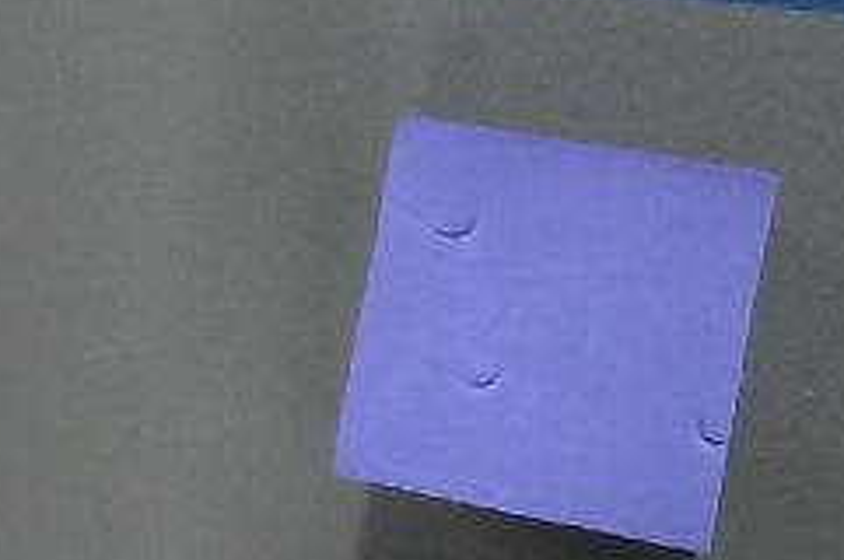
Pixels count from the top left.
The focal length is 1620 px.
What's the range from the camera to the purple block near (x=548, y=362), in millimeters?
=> ~256 mm.
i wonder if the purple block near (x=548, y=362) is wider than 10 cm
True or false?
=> False.
